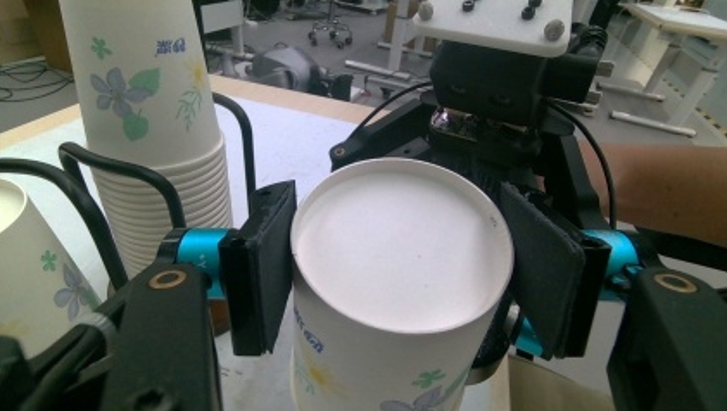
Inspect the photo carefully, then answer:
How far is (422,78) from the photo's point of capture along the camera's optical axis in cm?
273.8

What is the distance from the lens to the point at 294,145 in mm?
466

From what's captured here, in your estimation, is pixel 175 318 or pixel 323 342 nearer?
pixel 175 318

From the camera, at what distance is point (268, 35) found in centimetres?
321.4

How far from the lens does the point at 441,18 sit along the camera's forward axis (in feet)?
0.431

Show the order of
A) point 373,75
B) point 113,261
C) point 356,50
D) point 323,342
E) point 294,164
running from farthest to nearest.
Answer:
point 356,50 → point 373,75 → point 294,164 → point 113,261 → point 323,342

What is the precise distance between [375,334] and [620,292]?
0.051 metres

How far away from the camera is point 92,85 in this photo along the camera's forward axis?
170 millimetres

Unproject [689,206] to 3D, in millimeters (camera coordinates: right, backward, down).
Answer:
(217, -248, 1)

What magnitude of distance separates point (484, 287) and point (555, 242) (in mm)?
18

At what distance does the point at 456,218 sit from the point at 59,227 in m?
0.349

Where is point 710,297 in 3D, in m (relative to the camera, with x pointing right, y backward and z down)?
(0.059, -0.064, 0.016)

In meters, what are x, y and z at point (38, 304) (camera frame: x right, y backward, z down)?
(-0.119, -0.136, 0.036)

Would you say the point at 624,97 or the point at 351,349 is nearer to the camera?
the point at 351,349

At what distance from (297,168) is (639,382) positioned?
0.385 m

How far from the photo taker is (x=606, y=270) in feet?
0.255

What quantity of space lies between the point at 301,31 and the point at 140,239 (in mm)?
3618

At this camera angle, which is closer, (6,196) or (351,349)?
(351,349)

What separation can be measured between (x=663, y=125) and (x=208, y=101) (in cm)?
348.4

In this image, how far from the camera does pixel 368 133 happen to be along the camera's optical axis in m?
0.177

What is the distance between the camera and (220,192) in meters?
0.230

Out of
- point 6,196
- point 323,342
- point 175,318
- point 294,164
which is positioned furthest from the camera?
point 294,164

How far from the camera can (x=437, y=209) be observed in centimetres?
9.8
